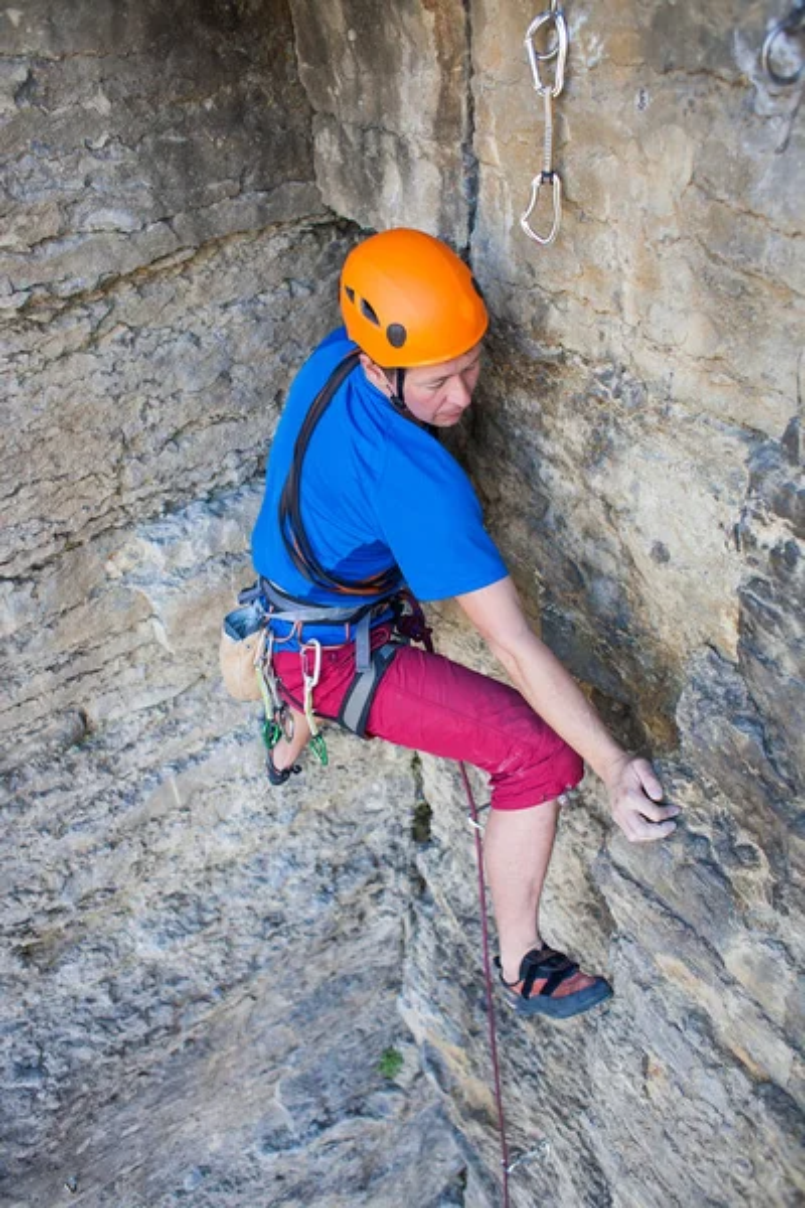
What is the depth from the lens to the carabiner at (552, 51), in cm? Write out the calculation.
Opposite edges: (554, 0), (554, 98)
Actual size across the view ≈ 19.4 cm
Size in pixels = 98 - 0 = 98 px
Focal length ≈ 1140 px
Distance = focal length × actual size / size in pixels = 1140 × 19.4 / 98 = 225.7 cm
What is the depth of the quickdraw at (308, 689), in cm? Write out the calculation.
Opposite edges: (310, 642), (317, 761)
Actual size across the view ≈ 31.8 cm
Size in pixels = √((317 - 310)² + (761 - 642)²) = 119 px
Distance = focal length × actual size / size in pixels = 1140 × 31.8 / 119 = 304.6 cm
